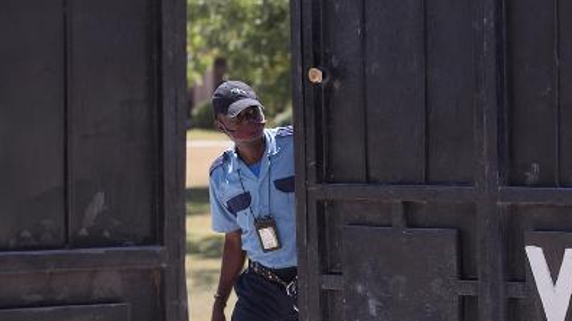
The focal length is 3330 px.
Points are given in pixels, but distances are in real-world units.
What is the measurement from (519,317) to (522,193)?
1.85 ft

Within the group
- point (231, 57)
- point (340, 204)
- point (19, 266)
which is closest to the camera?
point (19, 266)

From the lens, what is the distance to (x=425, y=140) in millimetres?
12484

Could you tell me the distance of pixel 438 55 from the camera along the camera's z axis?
40.5ft

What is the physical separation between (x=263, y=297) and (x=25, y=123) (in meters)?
3.12

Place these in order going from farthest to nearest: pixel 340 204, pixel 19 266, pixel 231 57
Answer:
pixel 231 57 > pixel 340 204 > pixel 19 266

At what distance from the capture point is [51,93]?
1084 centimetres

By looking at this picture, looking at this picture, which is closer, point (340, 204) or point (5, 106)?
point (5, 106)

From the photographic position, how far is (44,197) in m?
10.9

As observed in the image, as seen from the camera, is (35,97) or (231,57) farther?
(231,57)

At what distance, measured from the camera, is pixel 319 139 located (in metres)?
12.9

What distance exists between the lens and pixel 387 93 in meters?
12.6

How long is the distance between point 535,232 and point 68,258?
2067 mm

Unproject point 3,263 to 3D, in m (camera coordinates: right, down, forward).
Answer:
(-0.91, 0.33, 10.72)

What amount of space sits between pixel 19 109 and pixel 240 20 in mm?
34348

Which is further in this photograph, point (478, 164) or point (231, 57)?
point (231, 57)

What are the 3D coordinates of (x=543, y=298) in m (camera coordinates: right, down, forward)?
(0.94, 0.50, 12.13)

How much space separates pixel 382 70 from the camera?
12597 millimetres

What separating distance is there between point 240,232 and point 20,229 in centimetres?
325

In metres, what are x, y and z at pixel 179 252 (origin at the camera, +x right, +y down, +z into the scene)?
(-0.35, 0.30, 11.01)

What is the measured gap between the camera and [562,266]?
1205cm

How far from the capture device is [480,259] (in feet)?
40.4

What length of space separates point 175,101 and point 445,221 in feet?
6.50
